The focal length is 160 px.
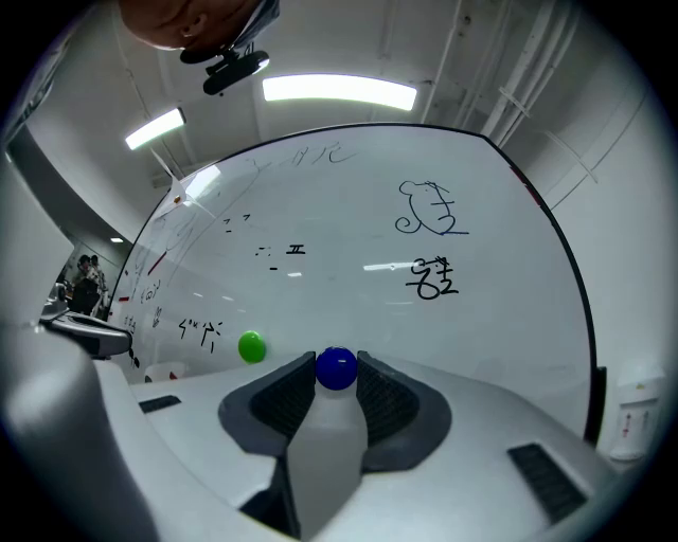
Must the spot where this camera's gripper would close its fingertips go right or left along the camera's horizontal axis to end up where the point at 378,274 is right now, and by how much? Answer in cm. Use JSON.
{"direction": "right", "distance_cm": 4.6}

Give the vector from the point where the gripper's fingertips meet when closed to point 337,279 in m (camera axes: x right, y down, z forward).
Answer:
(0.006, -0.045, 0.050)

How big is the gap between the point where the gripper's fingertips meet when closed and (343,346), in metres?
0.027

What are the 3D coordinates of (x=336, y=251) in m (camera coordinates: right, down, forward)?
(-0.002, -0.022, 0.171)

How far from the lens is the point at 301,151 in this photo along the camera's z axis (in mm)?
298

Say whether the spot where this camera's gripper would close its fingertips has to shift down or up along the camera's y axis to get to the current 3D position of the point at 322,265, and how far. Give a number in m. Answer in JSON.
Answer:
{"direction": "up", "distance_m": 0.060}

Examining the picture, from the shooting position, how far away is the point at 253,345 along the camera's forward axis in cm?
13.2

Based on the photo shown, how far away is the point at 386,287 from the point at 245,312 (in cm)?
14.9

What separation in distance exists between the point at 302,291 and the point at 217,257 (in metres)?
0.152

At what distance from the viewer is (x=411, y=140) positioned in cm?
26.5

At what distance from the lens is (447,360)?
0.356ft

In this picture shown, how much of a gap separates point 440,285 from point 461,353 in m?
0.064

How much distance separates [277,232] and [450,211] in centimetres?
22.6

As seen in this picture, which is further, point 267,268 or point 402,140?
point 402,140

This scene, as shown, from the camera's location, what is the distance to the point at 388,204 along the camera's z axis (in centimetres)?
18.9

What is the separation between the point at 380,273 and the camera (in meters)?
0.152

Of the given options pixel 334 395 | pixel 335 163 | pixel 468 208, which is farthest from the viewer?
pixel 335 163

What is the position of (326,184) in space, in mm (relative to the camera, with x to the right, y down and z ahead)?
(-18, -133, 226)

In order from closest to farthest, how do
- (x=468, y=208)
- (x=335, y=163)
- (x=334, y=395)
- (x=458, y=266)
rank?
(x=334, y=395) < (x=458, y=266) < (x=468, y=208) < (x=335, y=163)

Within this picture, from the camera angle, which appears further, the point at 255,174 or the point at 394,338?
the point at 255,174

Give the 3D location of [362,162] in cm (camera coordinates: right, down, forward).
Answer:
(4.1, -18.8, 24.1)

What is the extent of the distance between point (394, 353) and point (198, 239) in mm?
342

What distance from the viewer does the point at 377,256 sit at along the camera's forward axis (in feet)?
0.527

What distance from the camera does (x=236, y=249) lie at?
19.9cm

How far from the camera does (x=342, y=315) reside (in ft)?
0.460

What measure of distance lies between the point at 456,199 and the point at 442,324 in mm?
171

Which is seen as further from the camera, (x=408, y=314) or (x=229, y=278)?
(x=229, y=278)
